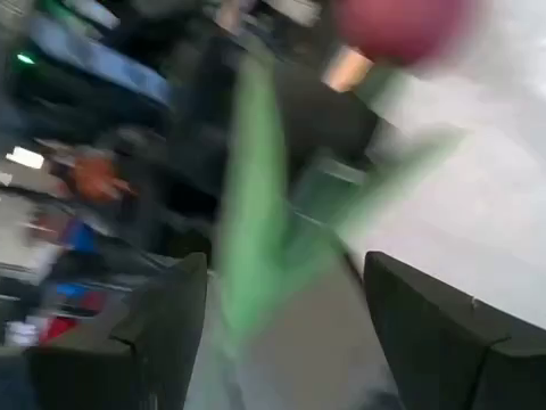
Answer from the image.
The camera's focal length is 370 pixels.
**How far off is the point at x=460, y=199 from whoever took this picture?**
44.9 cm.

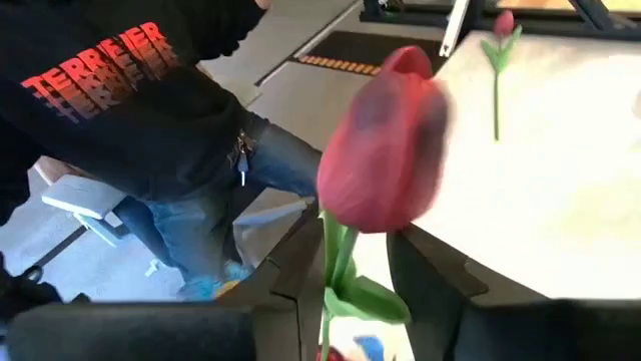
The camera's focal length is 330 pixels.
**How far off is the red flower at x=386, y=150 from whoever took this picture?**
7.9 cm.

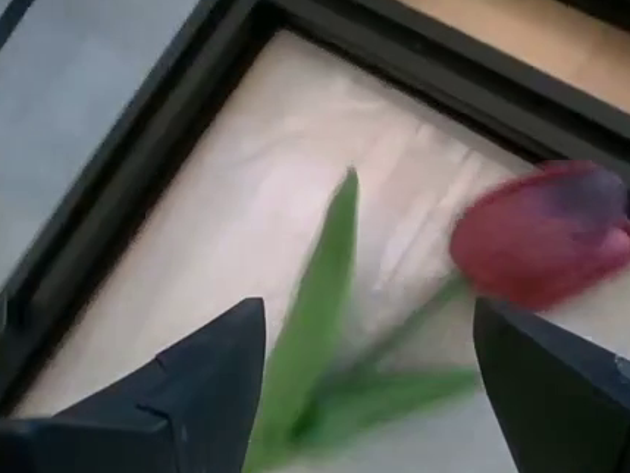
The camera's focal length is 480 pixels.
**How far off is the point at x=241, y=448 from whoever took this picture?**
7.4 cm.

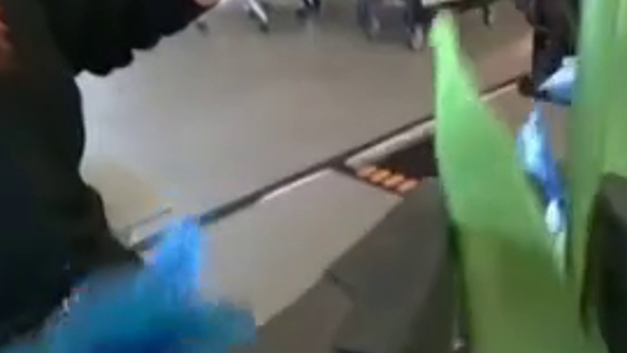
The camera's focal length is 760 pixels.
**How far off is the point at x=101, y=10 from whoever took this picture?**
80.4 cm.

